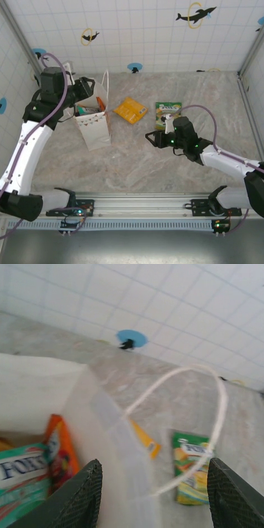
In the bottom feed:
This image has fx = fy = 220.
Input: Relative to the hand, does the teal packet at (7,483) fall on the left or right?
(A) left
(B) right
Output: (A)
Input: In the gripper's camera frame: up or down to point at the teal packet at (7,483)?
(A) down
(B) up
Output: (A)
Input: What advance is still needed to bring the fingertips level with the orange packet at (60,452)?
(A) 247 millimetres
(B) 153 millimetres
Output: (B)
